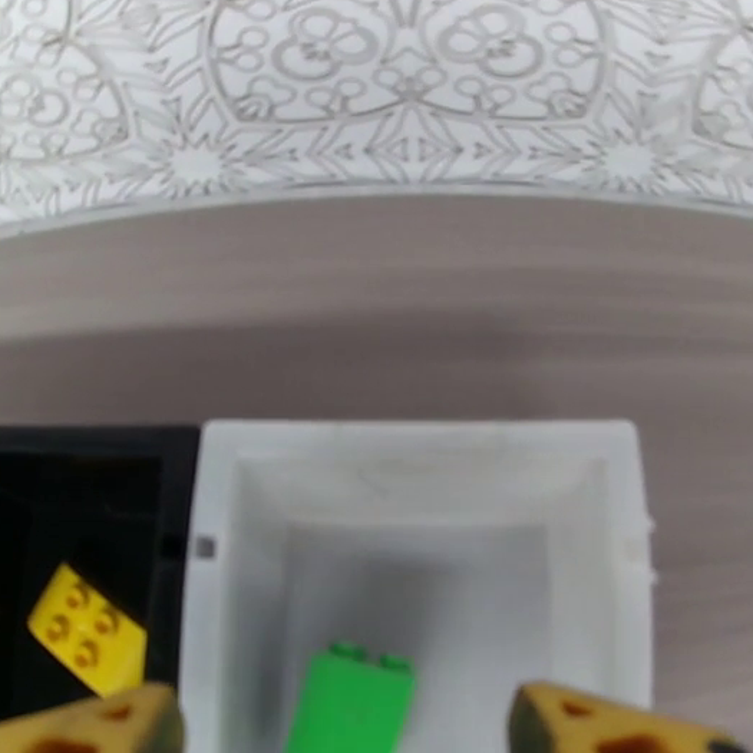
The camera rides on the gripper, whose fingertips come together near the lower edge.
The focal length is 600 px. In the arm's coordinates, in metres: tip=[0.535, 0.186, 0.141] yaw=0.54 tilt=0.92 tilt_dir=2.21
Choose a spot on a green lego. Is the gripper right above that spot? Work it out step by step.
Green lego: at (349, 726)
Spot straight below the gripper: (394, 700)
Error right in the image ≈ -0.014 m
Error up in the image ≈ -0.008 m
Image right, in the arm's axes = (cos(yaw), sin(yaw)) = (cos(0.54), sin(0.54)) = (0.858, 0.514)
Image up, in the arm's axes = (-sin(yaw), cos(yaw)) = (-0.514, 0.858)
Move = error right × image right + error up × image up = -0.014 × (0.858, 0.514) + (-0.008) × (-0.514, 0.858) = (-0.008, -0.014) m
New position = tip + move = (0.535, 0.186) + (-0.008, -0.014) = (0.527, 0.172) m
Length of the move = √((-0.008)² + (-0.014)²) = 0.016 m
Lined up (within 0.02 m)? 0.016 < 0.02, so yes
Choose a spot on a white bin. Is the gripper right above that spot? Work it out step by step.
White bin: at (415, 554)
Spot straight below the gripper: (394, 700)
Error right in the image ≈ 0.006 m
Error up in the image ≈ 0.052 m
Image right, in the arm's axes = (cos(yaw), sin(yaw)) = (cos(0.54), sin(0.54)) = (0.858, 0.514)
Image up, in the arm's axes = (-sin(yaw), cos(yaw)) = (-0.514, 0.858)
Move = error right × image right + error up × image up = 0.006 × (0.858, 0.514) + 0.052 × (-0.514, 0.858) = (-0.022, 0.048) m
New position = tip + move = (0.535, 0.186) + (-0.022, 0.048) = (0.513, 0.234) m
Length of the move = √((-0.022)² + 0.048²) = 0.053 m
Lined up (within 0.02 m)? 0.053 ≥ 0.02, so no
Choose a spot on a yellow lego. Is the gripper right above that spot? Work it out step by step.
Yellow lego: at (88, 628)
Spot straight below the gripper: (394, 700)
Error right in the image ≈ -0.116 m
Error up in the image ≈ 0.020 m
Image right, in the arm's axes = (cos(yaw), sin(yaw)) = (cos(0.54), sin(0.54)) = (0.858, 0.514)
Image up, in the arm's axes = (-sin(yaw), cos(yaw)) = (-0.514, 0.858)
Move = error right × image right + error up × image up = -0.116 × (0.858, 0.514) + 0.020 × (-0.514, 0.858) = (-0.110, -0.042) m
New position = tip + move = (0.535, 0.186) + (-0.110, -0.042) = (0.425, 0.144) m
Length of the move = √((-0.110)² + (-0.042)²) = 0.118 m
Lined up (within 0.02 m)? 0.118 ≥ 0.02, so no
